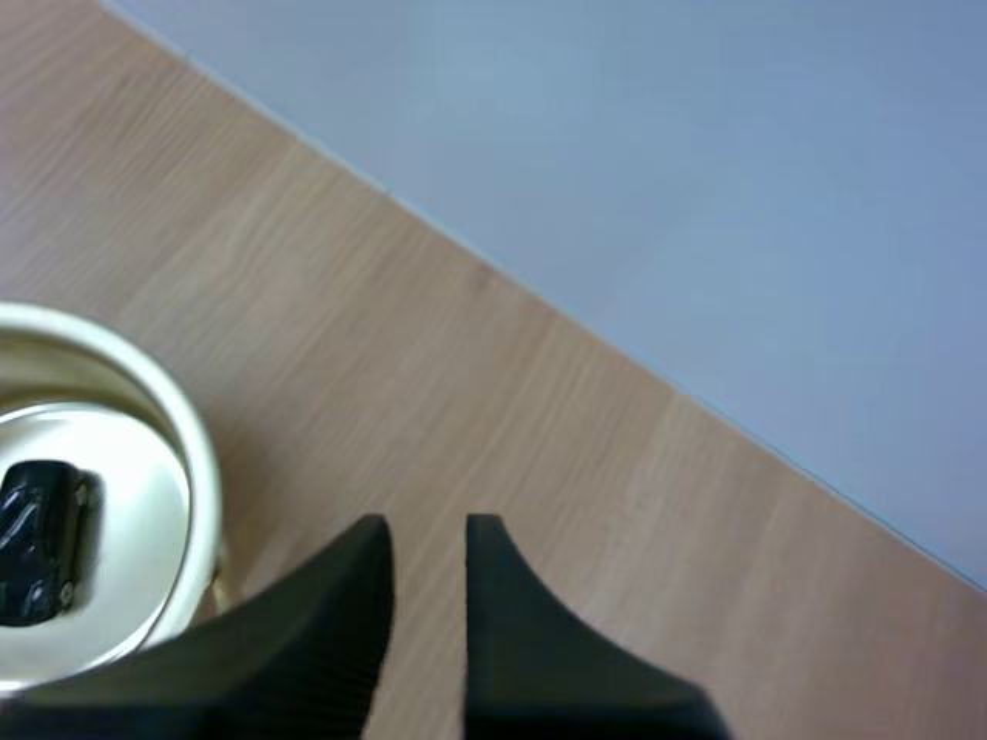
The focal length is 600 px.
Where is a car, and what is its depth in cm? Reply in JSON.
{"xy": [37, 540], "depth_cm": 24.1}
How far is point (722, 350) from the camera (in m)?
0.30
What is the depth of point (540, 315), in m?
0.35
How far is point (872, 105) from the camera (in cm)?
17.0
